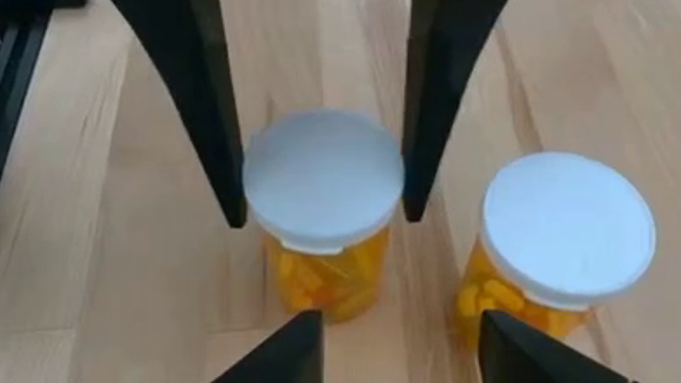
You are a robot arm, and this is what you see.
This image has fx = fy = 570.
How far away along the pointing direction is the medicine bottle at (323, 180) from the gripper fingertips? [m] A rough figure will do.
0.06
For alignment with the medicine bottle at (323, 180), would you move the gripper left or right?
left
